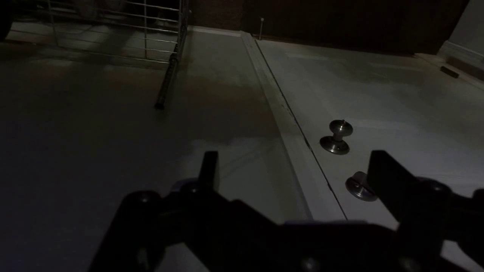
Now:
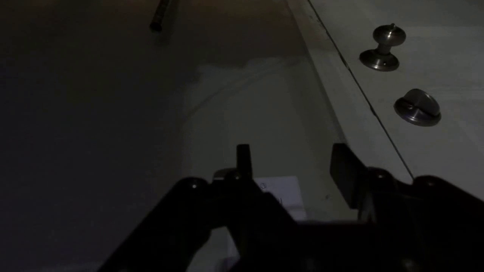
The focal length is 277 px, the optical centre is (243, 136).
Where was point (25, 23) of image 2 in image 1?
[40, 91]
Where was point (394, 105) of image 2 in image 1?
[346, 183]
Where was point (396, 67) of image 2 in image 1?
[347, 152]
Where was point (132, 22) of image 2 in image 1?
[136, 97]
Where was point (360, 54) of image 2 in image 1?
[320, 139]
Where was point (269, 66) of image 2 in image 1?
[249, 144]
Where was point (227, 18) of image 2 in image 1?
[215, 101]
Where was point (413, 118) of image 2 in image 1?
[359, 195]
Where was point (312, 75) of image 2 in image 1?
[283, 154]
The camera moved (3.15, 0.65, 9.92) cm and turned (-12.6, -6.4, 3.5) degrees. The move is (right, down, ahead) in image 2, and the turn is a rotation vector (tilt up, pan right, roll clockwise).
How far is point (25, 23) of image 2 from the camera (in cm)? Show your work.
Match in image 1: (40, 91)
Lens distortion: small
Corrected for the turn = (40, 91) rotated by (12.6, 6.4, -3.5) degrees = (71, 43)
Shift in x = 71 − 25 = 46 px
Pixels from centre = 71 − 243 = -172 px
Depth = (focal length × move right − pixels from centre × move ahead) ÷ shift = (277 × 3.15 − (-172) × 9.92) ÷ 46 = (872.55 − (-1706.24)) ÷ 46 = 2578.79 ÷ 46 = 56.1 cm
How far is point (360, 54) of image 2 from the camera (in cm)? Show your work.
Match in image 1: (320, 139)
Lens distortion: small
Corrected for the turn = (320, 139) rotated by (12.6, 6.4, -3.5) degrees = (355, 70)
Shift in y = 70 − 54 = 16 px
Pixels from centre = 70 − 136 = -66 px
Depth = (focal length × move down − pixels from centre × move ahead) ÷ shift = (277 × 0.65 − (-66) × 9.92) ÷ 16 = (180.05 − (-654.72)) ÷ 16 = 834.77 ÷ 16 = 52.2 cm
